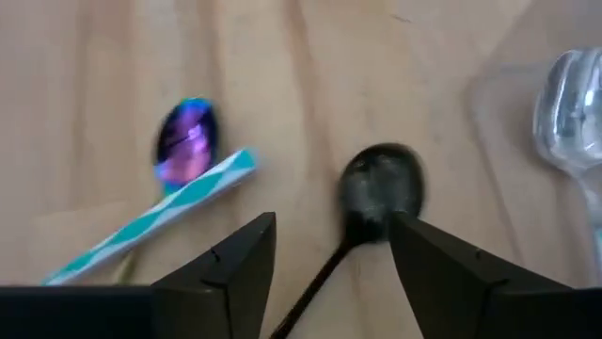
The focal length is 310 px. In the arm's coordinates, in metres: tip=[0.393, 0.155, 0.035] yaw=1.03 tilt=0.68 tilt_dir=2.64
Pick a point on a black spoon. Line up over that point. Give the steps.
Black spoon: at (377, 192)
Going straight down, the gripper lands at: (327, 233)
Offset right in the image: about 0.023 m
Offset up in the image: about 0.018 m
Image right, in the arm's axes = (cos(yaw), sin(yaw)) = (cos(1.03), sin(1.03)) = (0.515, 0.857)
Image up, in the arm's axes = (-sin(yaw), cos(yaw)) = (-0.857, 0.515)
Move = offset right * image right + offset up * image up = 0.023 * (0.515, 0.857) + 0.018 * (-0.857, 0.515) = (-0.004, 0.029) m
Target = tip + move = (0.393, 0.155) + (-0.004, 0.029) = (0.389, 0.184) m
Distance to move = sqrt((-0.004)^2 + 0.029^2) = 0.029 m
Lined up before the move (within 0.02 m)? 0.029 >= 0.02, so no
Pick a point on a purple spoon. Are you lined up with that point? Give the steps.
Purple spoon: at (186, 141)
Going straight down, the gripper lands at: (327, 233)
Offset right in the image: about -0.062 m
Offset up in the image: about 0.037 m
Image right, in the arm's axes = (cos(yaw), sin(yaw)) = (cos(1.03), sin(1.03)) = (0.515, 0.857)
Image up, in the arm's axes = (-sin(yaw), cos(yaw)) = (-0.857, 0.515)
Move = offset right * image right + offset up * image up = -0.062 * (0.515, 0.857) + 0.037 * (-0.857, 0.515) = (-0.064, -0.034) m
Target = tip + move = (0.393, 0.155) + (-0.064, -0.034) = (0.329, 0.121) m
Distance to move = sqrt((-0.064)^2 + (-0.034)^2) = 0.072 m
Lined up (within 0.02 m)? 0.072 >= 0.02, so no
